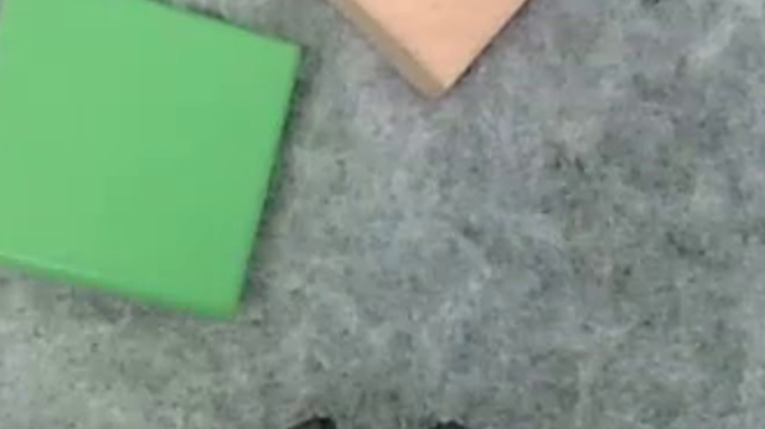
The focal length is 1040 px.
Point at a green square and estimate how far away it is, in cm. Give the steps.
Position in the image: (128, 114)
Endpoints: (82, 280), (160, 6)
Size in pixels = √((160 − 82)² + (280 − 6)²) = 285 px
Actual size ≈ 3.3 cm
Depth = focal length × actual size / size in pixels = 1040 × 3.3 / 285 = 12.0 cm
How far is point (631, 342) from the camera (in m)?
0.144
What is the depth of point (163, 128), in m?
0.122
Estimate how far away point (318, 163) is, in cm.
13.4
